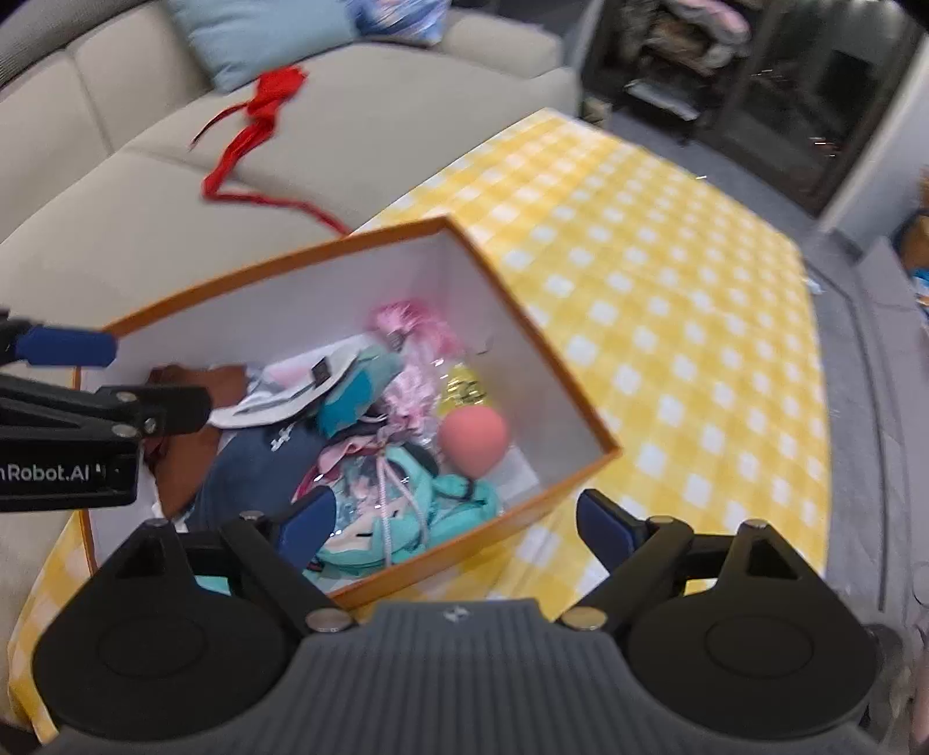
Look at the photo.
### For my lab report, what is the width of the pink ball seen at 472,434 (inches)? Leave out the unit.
1.9

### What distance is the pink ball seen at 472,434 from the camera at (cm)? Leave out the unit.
30.1

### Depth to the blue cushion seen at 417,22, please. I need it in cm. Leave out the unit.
79.8

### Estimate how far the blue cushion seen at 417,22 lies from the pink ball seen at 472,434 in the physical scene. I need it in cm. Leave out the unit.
108.6

